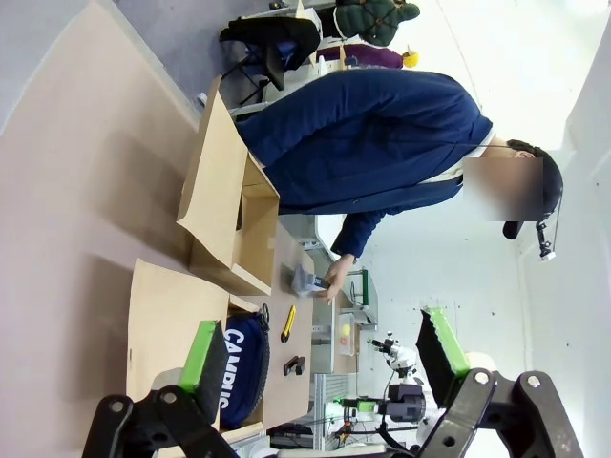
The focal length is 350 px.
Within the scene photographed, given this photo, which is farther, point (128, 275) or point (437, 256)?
point (437, 256)

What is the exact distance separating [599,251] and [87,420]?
2792 mm

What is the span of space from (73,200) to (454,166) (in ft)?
2.748

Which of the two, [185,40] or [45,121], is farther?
[185,40]

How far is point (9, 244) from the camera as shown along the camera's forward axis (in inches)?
10.22

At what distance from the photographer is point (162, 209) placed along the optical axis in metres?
0.525

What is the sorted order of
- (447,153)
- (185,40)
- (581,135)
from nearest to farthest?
1. (447,153)
2. (185,40)
3. (581,135)

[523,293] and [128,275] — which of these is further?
[523,293]

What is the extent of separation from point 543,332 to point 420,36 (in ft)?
9.169

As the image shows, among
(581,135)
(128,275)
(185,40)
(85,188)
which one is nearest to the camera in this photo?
(85,188)

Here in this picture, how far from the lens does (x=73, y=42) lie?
32.6 cm

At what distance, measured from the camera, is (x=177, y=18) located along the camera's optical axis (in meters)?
1.661

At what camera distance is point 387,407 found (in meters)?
0.631

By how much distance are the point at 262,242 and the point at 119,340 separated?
398 mm

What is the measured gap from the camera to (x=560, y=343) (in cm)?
217.8

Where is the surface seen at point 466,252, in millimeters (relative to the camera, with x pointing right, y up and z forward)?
(1721, -196, 3435)

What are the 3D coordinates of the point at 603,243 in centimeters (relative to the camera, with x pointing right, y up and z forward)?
(207.6, -6.8, 176.5)

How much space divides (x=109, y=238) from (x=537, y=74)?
3074 mm

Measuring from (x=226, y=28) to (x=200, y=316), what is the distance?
7.849 ft

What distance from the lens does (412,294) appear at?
342.8 cm

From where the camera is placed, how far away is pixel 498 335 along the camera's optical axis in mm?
2938

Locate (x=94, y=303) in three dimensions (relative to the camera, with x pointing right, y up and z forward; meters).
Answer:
(-0.264, -0.087, 0.372)

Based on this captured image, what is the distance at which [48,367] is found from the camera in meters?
0.287
